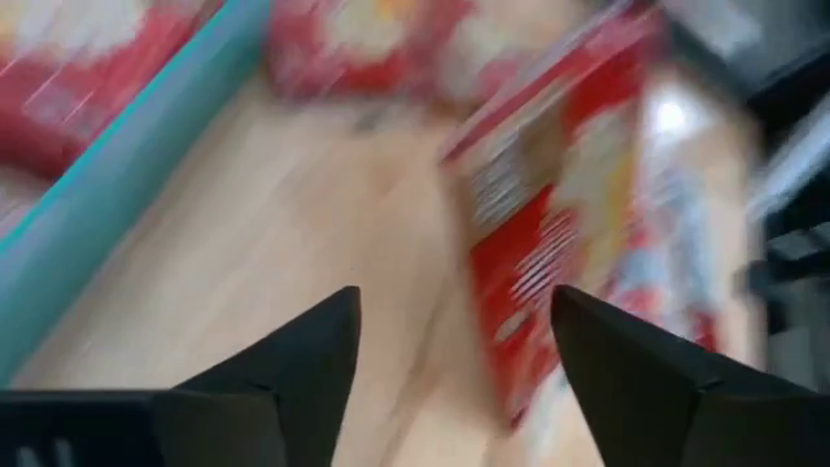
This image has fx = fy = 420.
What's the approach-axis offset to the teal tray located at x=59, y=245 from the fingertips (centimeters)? 1.2 cm
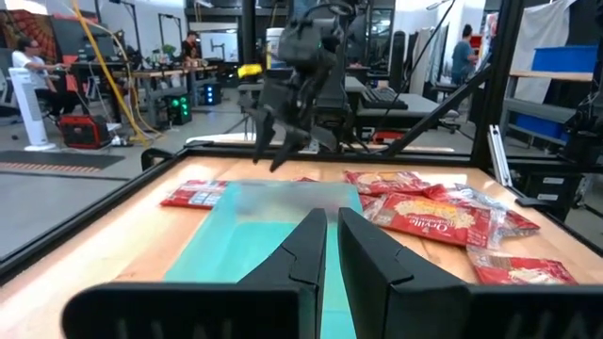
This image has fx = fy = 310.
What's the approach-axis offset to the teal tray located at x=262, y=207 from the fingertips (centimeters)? 34.7 cm
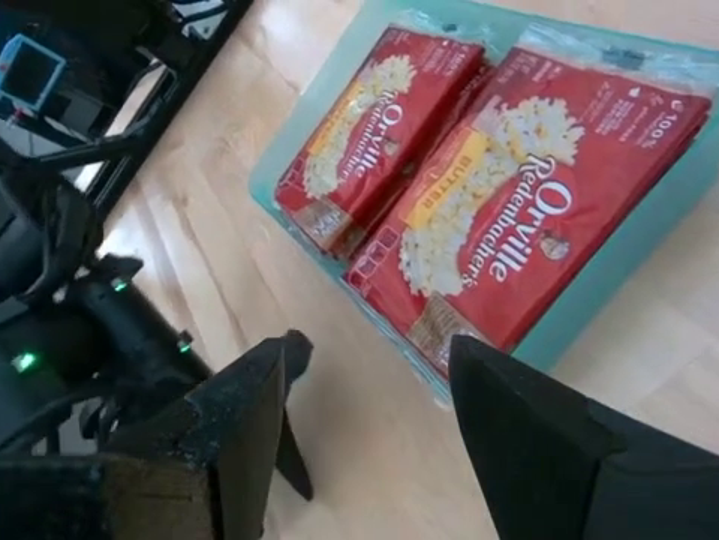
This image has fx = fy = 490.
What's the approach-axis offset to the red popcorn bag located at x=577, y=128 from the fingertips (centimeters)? 13.6 cm
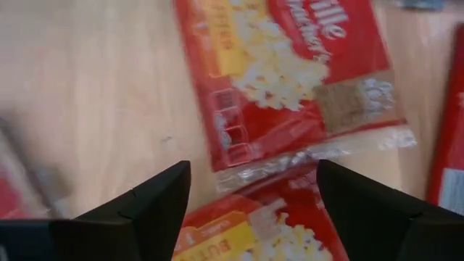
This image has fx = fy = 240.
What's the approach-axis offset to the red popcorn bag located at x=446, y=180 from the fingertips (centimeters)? 1.1 cm
